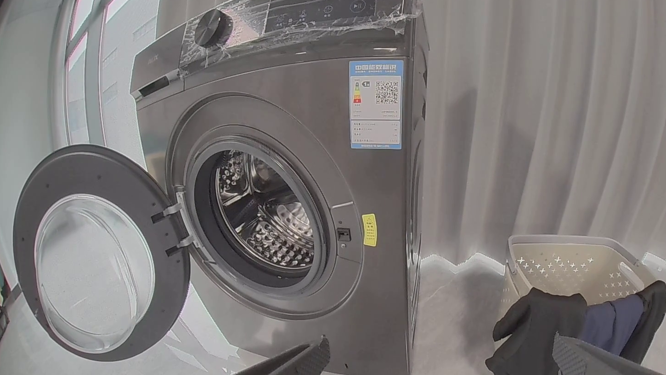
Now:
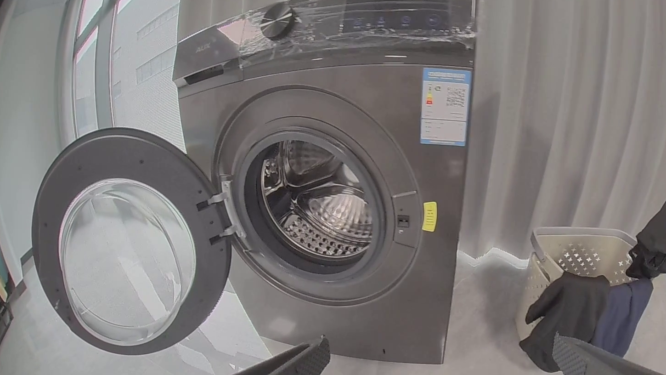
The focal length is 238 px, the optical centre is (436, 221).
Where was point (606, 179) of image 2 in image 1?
[596, 181]
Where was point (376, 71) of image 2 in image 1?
[301, 70]
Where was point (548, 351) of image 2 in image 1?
[519, 374]
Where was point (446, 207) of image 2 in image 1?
[386, 220]
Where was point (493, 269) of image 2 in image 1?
[474, 276]
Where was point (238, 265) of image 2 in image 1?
[198, 276]
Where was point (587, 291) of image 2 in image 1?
[557, 311]
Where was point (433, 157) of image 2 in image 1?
[366, 163]
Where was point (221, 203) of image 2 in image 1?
[176, 214]
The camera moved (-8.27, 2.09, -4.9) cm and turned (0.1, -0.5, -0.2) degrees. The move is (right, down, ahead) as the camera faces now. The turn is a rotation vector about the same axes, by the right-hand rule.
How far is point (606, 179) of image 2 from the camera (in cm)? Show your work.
Same point in image 1: (596, 181)
Lens distortion: too large to triangulate
Estimated depth ≈ 91.5 cm
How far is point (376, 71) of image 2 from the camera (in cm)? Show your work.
Same point in image 1: (301, 70)
Lens distortion: too large to triangulate
Estimated depth ≈ 29.2 cm
